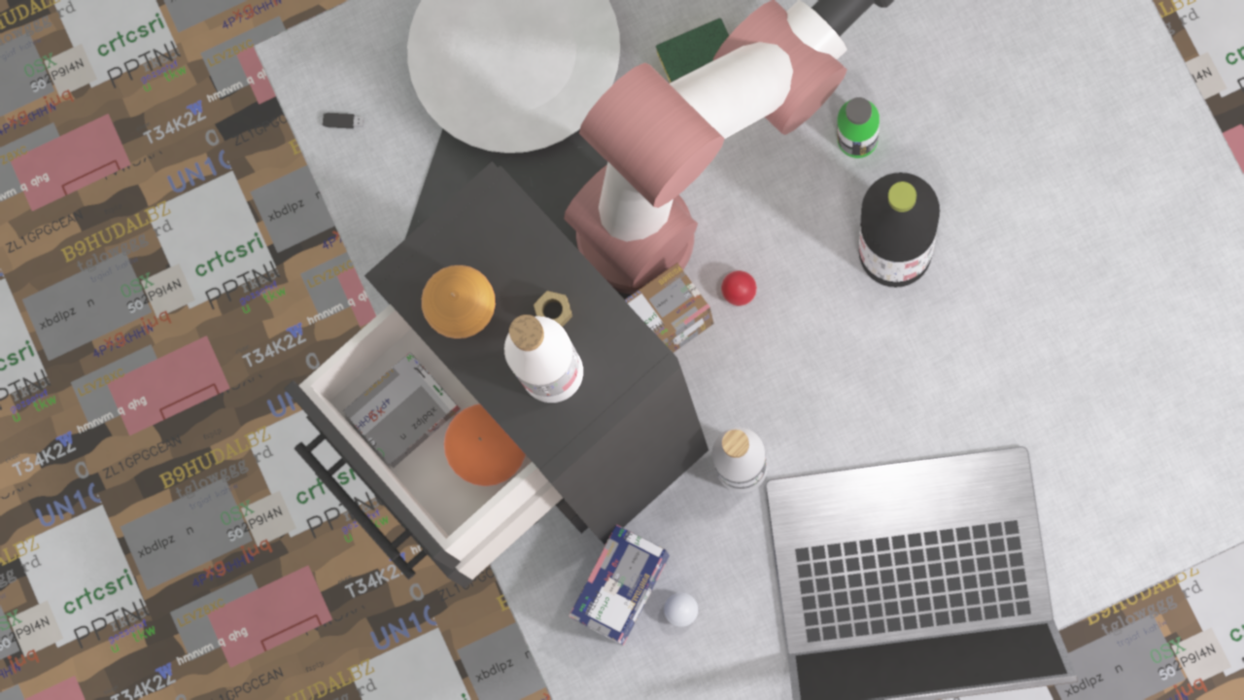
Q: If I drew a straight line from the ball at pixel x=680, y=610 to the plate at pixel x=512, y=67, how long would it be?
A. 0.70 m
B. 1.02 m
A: A. 0.70 m
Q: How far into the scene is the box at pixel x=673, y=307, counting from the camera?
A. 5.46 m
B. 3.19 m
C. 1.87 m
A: B. 3.19 m
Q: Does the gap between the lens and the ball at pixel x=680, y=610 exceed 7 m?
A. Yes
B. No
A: B. No
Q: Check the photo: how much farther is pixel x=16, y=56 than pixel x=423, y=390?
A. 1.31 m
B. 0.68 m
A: A. 1.31 m
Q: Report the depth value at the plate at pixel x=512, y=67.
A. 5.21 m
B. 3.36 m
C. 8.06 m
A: B. 3.36 m
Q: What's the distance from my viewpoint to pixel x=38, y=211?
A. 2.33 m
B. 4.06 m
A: B. 4.06 m
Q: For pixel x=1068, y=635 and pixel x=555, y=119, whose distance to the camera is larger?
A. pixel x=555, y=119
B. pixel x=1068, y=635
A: B. pixel x=1068, y=635
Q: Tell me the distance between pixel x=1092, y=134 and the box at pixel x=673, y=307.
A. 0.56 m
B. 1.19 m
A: A. 0.56 m
